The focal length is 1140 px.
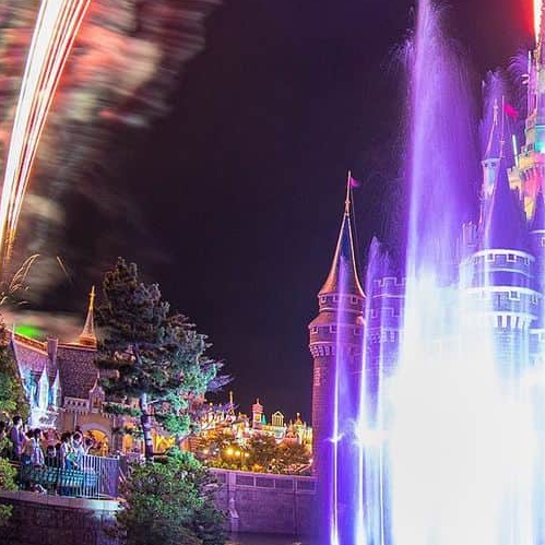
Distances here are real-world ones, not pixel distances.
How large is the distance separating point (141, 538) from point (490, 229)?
43.4 meters

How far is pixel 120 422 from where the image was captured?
5394 cm

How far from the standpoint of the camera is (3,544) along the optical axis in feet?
82.8

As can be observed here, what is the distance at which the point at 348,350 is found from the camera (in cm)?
7605

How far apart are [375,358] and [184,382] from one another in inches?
1474

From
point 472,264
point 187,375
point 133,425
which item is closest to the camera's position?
point 187,375

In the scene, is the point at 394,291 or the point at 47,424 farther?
the point at 394,291

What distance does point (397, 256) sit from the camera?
77102mm

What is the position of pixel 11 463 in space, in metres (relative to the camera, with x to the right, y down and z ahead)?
(-5.60, 4.12, 25.78)

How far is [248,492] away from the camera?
68359 mm

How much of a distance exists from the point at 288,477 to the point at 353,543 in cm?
670

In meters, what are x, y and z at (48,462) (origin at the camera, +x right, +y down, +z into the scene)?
(-5.55, 4.73, 29.68)

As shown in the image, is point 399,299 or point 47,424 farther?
point 399,299

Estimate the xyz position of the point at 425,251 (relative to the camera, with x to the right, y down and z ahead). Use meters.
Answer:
(9.71, -1.30, 72.05)

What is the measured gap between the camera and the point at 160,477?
90.0 ft

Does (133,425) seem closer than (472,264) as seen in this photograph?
Yes

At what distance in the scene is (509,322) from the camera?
64.1m

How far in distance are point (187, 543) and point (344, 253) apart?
53.6 meters

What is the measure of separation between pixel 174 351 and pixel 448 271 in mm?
34937

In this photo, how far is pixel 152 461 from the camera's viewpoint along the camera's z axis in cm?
2900

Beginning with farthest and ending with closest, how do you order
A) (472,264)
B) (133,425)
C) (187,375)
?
(472,264) > (133,425) > (187,375)

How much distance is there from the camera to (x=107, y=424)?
72.4 m

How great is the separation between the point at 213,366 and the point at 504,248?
2986cm
